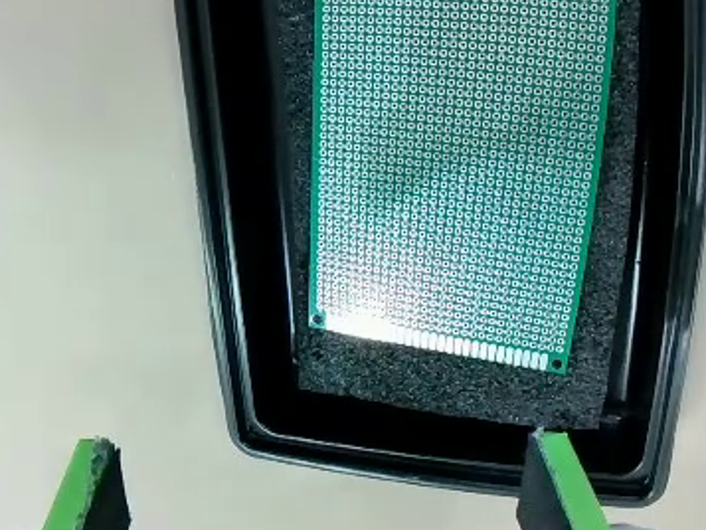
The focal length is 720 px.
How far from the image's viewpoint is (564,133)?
0.594 ft

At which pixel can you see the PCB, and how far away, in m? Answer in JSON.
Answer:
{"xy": [461, 141], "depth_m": 0.191}

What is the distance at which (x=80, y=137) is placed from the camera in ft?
0.785

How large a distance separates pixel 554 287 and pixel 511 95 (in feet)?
0.181

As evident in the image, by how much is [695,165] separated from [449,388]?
101mm

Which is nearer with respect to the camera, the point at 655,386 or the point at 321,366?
the point at 655,386

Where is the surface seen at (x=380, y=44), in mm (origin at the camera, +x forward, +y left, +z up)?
(190, -8, 60)

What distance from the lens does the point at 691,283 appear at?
0.171 metres

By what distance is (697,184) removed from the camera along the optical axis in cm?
16.3

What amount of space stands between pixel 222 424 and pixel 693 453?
17.3 cm

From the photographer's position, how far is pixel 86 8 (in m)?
0.221

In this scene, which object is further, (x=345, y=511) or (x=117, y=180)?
(x=345, y=511)

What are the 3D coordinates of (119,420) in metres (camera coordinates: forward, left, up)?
(0.285, 0.098, -0.066)

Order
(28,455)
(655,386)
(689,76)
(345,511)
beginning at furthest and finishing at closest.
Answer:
1. (28,455)
2. (345,511)
3. (655,386)
4. (689,76)

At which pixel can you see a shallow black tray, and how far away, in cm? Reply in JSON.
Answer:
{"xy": [222, 125], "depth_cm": 19.6}

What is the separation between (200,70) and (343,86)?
0.132ft

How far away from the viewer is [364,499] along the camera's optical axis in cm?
25.9

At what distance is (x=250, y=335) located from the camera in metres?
0.221

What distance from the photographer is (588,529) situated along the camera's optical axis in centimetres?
10.3
